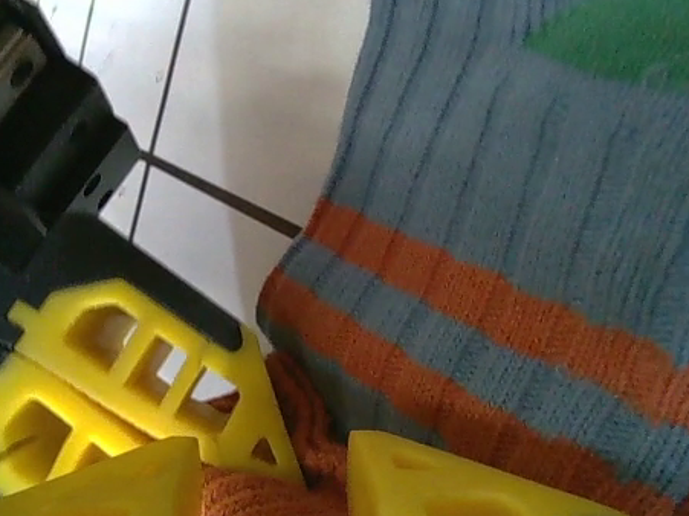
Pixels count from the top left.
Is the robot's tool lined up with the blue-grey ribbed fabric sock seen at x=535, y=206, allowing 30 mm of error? no
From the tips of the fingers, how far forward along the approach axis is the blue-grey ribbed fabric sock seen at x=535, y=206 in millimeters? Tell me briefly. Roughly 23 mm ahead of the tips.
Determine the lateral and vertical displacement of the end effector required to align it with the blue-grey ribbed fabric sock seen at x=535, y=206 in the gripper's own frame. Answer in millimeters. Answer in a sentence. Go 43 mm right and 34 mm up.
